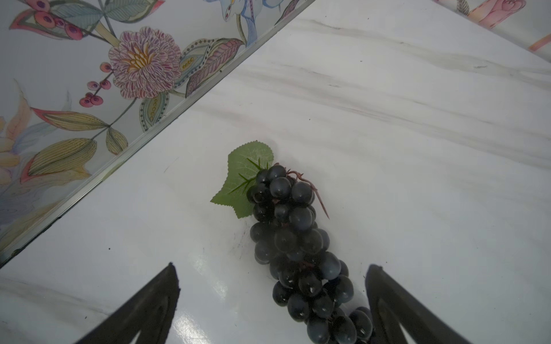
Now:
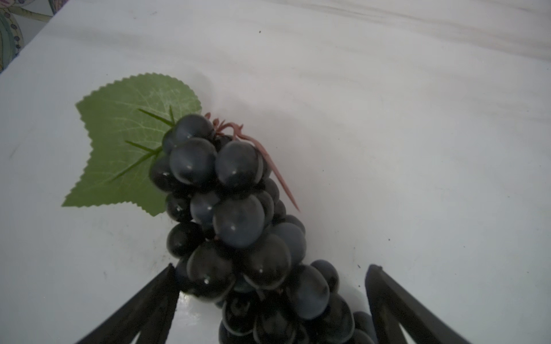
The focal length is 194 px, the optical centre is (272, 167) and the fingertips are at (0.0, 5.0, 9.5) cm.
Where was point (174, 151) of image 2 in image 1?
[273, 182]
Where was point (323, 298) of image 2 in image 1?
[338, 267]
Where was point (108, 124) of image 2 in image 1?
[235, 164]
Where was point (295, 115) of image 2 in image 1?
[328, 170]
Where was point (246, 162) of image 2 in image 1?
[306, 192]
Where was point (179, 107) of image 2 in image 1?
[263, 158]
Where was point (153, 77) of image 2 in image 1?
[255, 143]
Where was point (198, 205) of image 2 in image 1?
[279, 209]
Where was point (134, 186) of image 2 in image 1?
[235, 198]
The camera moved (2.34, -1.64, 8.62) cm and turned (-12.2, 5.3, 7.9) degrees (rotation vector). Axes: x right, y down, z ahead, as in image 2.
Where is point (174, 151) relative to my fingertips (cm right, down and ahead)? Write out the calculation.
Match in image 1: (273, 182)
Lens distortion: small
Corrected for the turn = (273, 182) rotated by (12.2, -5.3, -7.9) degrees = (254, 142)
Parallax in x = 254 − 174 = 80 px
Pixels from centre = 254 − 272 = -18 px
Depth = (focal length × move right − pixels from centre × move ahead) / parallax = (194 × 2.34 − (-18) × 8.62) / 80 = (453.96 − (-155.16)) / 80 = 609.12 / 80 = 7.6 cm
Right of the camera = (x − centre x) × depth / focal length = (174 − 272) × 7.6 / 194 = -3.8 cm
Down from the camera = (y − centre y) × depth / focal length = (151 − 167) × 7.6 / 194 = -0.6 cm
From the fingertips = (right, down, depth) − fingertips = (-3.8, -0.6, 7.6) − (0.0, 5.0, 9.5) = (-3.8, -5.6, -1.9) cm
Would the fingertips close on that exact spot? no
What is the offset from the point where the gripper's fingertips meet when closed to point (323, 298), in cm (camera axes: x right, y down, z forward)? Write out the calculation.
Match in image 1: (338, 267)
Lens distortion: small
Corrected for the turn = (338, 267) rotated by (12.2, -5.3, -7.9) degrees = (323, 210)
Parallax in y = 210 − 298 = -88 px
Pixels from centre = 210 − 167 = 43 px
Depth = (focal length × move down − pixels from centre × move ahead) / parallax = (194 × (-1.64) − 43 × 8.62) / (-88) = (-318.16 − 370.66) / (-88) = -688.82 / (-88) = 7.8 cm
Right of the camera ≈ 2.0 cm
Down from the camera ≈ 5.0 cm
From the fingertips = (right, down, depth) − fingertips = (2.0, 5.0, 7.8) − (0.0, 5.0, 9.5) = (2.0, 0.0, -1.7) cm
Would the fingertips close on that exact spot? maybe
